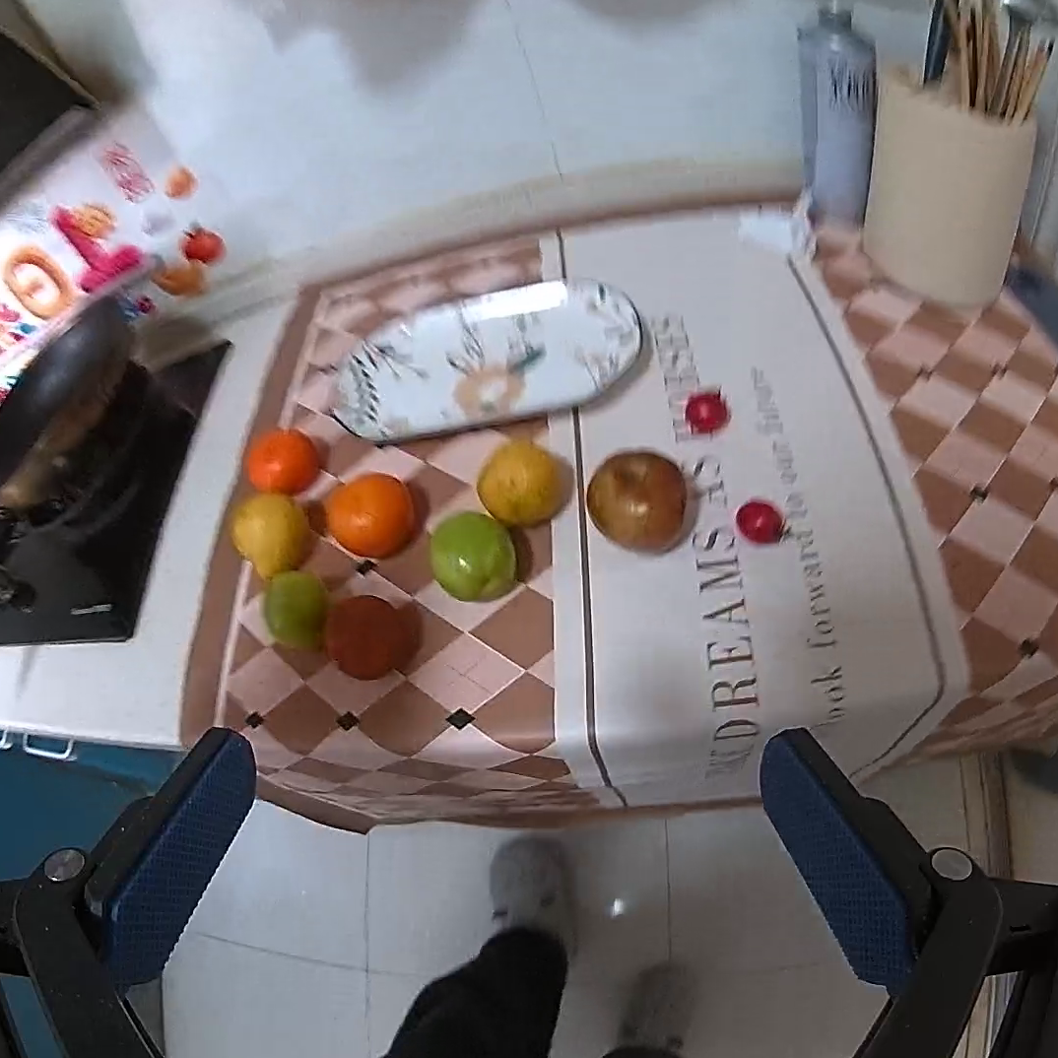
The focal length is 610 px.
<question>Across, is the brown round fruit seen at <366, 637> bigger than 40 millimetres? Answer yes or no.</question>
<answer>Yes</answer>
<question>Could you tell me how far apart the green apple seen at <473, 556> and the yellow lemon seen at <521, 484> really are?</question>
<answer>It comes to 60 millimetres.</answer>
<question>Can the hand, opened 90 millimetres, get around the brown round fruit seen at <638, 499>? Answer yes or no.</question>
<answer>Yes</answer>
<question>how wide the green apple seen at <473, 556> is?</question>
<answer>Approximately 53 millimetres.</answer>
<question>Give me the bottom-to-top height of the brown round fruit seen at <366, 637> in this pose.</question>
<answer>It's 45 millimetres tall.</answer>
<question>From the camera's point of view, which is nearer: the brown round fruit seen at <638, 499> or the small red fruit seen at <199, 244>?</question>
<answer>The brown round fruit is the nearer one.</answer>
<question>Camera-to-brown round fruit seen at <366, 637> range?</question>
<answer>That's 365 millimetres.</answer>
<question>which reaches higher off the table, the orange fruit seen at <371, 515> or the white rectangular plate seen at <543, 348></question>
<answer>The orange fruit is taller.</answer>
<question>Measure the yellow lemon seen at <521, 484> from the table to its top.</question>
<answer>I'd say 44 millimetres.</answer>
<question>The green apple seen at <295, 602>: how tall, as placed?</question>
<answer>I'd say 49 millimetres.</answer>
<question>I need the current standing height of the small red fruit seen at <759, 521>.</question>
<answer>I'd say 16 millimetres.</answer>
